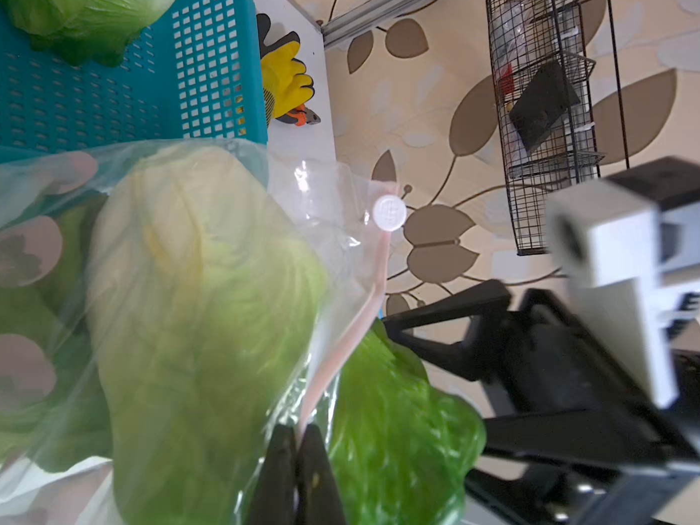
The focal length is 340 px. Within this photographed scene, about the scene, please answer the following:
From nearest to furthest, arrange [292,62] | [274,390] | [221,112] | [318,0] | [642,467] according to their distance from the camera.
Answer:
[274,390] → [642,467] → [221,112] → [292,62] → [318,0]

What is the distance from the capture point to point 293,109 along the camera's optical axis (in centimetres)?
53.8

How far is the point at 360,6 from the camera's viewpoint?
2.301 ft

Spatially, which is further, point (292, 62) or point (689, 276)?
point (292, 62)

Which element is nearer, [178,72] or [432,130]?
[178,72]

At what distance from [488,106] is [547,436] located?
634 millimetres

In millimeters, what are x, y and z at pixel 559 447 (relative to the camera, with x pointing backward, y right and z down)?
(-157, 85, 72)

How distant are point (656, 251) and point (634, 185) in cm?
2.8

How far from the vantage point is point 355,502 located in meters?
0.116

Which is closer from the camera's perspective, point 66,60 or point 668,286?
point 668,286

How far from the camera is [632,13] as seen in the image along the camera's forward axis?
57.5cm

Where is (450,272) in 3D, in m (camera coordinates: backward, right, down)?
(-0.720, 0.196, 0.018)

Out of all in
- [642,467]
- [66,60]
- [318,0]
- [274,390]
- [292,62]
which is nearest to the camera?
[274,390]

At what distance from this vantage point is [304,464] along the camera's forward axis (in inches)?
3.05

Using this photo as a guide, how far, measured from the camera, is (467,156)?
0.687 meters

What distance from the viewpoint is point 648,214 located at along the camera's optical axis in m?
0.145

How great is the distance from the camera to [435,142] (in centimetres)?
70.8

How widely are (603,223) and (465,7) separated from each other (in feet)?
2.256

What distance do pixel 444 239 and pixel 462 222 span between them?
0.147 ft

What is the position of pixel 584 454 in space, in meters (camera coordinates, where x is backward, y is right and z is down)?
(-0.154, 0.092, 0.073)

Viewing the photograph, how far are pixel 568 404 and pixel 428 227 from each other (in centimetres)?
55.9

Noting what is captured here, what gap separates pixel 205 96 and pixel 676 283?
1.222ft

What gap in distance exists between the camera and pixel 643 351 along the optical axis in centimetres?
17.1
